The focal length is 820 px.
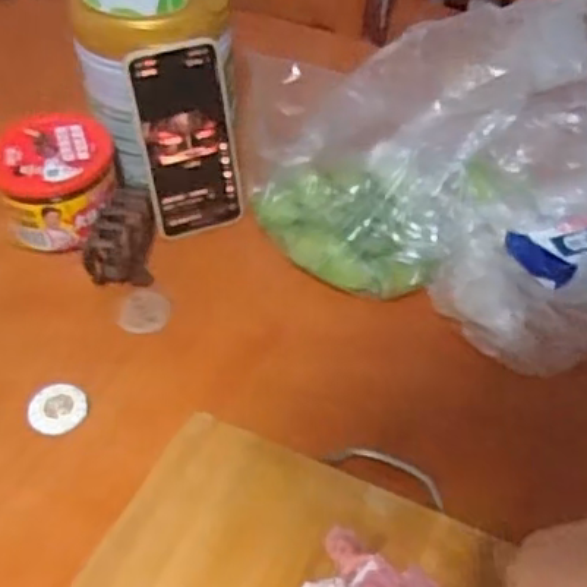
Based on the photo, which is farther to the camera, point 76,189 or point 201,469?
point 76,189

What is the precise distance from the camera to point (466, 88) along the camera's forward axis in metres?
0.62

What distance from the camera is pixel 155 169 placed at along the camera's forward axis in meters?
0.67

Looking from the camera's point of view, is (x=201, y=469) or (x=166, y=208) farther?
(x=166, y=208)

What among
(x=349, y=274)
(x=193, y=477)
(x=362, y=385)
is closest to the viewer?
(x=193, y=477)

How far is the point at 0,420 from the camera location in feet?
1.93

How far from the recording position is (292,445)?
0.57m

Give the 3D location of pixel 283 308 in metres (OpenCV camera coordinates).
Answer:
(-0.008, 0.012, 0.656)

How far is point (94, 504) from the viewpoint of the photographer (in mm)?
542

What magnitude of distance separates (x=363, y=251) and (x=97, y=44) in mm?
268

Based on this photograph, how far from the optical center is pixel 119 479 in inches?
21.73

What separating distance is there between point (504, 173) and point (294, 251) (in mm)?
181

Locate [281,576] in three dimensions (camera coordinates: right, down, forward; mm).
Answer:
(-7, 170, 498)

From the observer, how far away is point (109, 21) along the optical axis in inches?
24.65

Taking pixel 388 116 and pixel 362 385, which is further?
pixel 388 116

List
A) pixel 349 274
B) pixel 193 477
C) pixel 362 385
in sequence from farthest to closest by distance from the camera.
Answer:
pixel 349 274 > pixel 362 385 > pixel 193 477

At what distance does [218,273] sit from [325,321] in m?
0.10

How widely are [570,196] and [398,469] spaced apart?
0.860 ft

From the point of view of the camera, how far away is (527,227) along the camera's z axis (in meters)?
0.66

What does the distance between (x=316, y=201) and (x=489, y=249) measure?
149 millimetres

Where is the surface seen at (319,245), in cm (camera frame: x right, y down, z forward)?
(2.2, -4.0, 67.5)

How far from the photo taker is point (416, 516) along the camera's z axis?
52.5cm

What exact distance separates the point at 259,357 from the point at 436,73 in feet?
0.90
